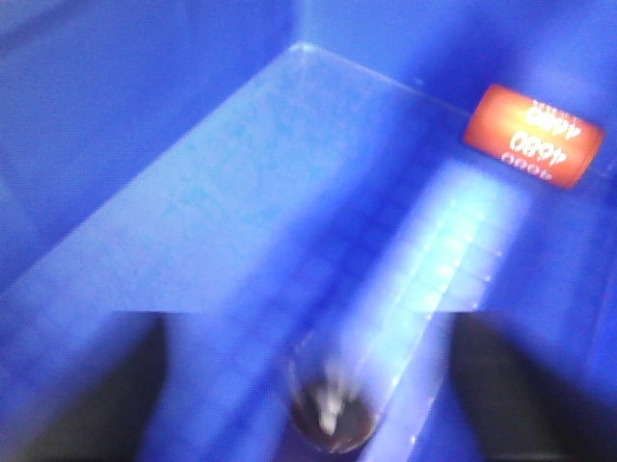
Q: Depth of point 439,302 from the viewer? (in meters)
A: Approximately 0.300 m.
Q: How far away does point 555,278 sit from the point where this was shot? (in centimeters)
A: Approximately 31.1 cm.
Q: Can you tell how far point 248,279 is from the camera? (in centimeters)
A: Approximately 29.0 cm.
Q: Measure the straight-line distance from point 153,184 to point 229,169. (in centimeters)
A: Approximately 5.3 cm.
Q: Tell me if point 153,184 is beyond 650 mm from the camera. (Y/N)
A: N.
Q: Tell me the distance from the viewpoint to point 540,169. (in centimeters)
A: Approximately 33.7 cm.
